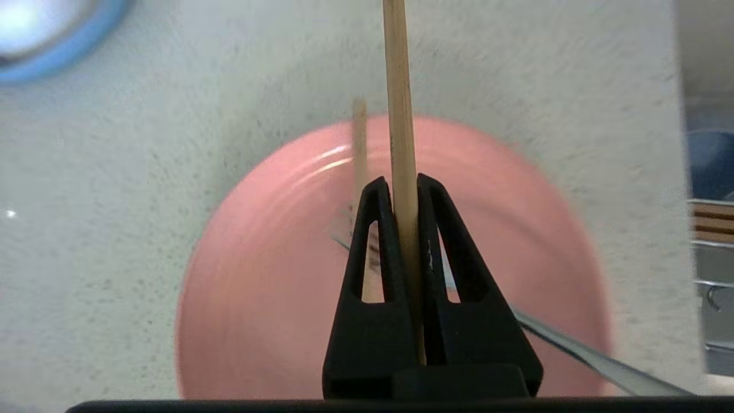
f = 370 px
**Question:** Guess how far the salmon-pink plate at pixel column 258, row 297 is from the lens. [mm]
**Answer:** About 199 millimetres.

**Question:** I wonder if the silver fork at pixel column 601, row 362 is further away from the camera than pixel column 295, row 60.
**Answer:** No.

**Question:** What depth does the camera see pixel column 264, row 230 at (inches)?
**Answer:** About 8.2 inches.

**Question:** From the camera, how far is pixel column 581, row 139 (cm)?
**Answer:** About 19.7 centimetres.

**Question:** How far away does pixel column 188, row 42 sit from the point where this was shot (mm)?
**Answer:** About 281 millimetres.

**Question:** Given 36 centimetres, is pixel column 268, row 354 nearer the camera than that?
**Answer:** Yes.

